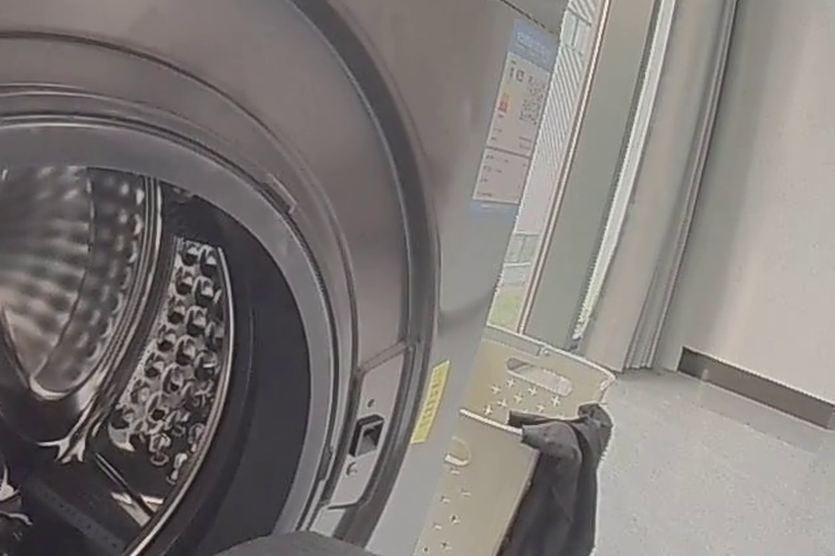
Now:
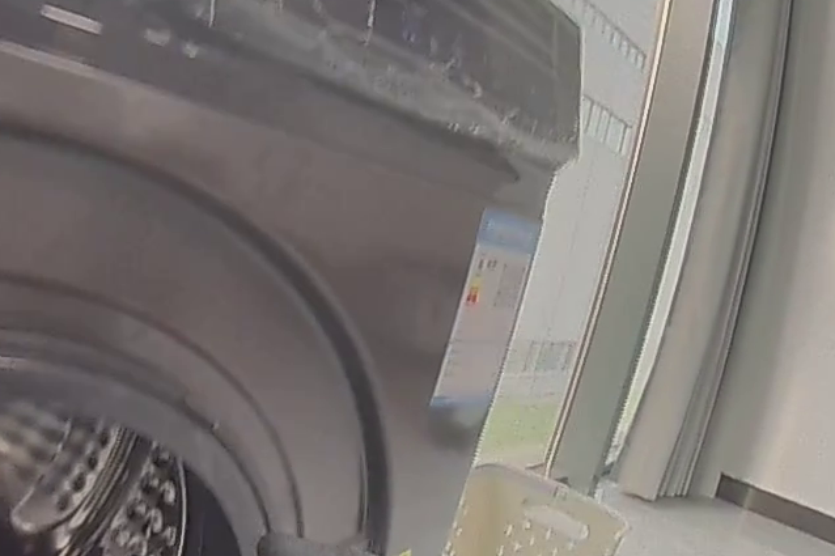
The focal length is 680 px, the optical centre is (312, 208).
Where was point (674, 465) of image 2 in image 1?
[638, 338]
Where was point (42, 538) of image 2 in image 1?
[63, 402]
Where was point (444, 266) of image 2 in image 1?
[481, 71]
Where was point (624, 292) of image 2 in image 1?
[589, 168]
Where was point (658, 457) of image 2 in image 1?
[623, 331]
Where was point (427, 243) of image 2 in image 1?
[469, 45]
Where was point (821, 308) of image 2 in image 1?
[778, 186]
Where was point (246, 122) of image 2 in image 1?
out of view
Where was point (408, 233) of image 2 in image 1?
[455, 32]
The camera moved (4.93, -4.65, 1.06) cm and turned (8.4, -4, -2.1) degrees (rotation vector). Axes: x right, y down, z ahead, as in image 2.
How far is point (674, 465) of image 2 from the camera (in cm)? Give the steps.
In image 1: (638, 338)
Lens distortion: too large to triangulate
Estimated depth ~ 185.4 cm
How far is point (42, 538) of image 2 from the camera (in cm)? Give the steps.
In image 1: (63, 402)
Lens distortion: too large to triangulate
Estimated depth ~ 54.5 cm
